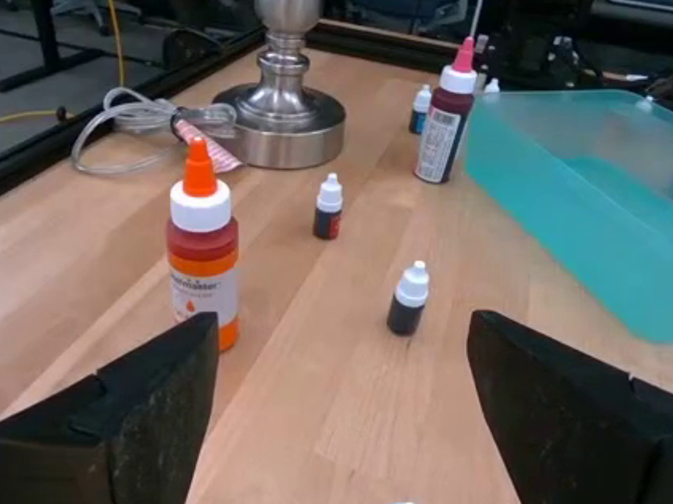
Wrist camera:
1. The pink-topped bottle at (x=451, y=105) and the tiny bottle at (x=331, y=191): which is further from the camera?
the pink-topped bottle
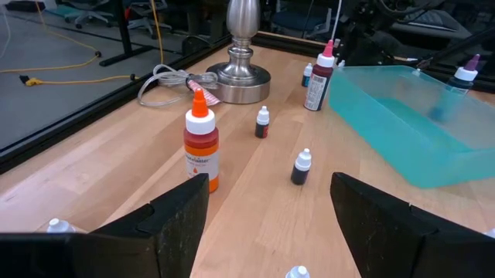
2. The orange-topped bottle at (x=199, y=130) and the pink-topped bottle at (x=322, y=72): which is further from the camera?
the pink-topped bottle
